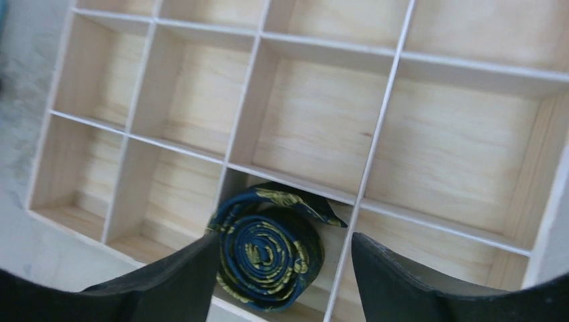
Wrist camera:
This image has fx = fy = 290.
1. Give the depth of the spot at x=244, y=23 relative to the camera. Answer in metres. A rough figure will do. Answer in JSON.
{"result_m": 0.29}
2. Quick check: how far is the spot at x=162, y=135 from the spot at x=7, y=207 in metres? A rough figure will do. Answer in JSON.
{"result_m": 0.27}
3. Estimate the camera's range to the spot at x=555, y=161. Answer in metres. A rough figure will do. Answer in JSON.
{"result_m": 0.17}
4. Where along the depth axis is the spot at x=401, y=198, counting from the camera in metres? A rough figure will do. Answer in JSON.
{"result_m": 0.24}
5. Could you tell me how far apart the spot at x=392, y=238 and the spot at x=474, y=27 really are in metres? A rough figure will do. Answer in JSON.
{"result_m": 0.18}
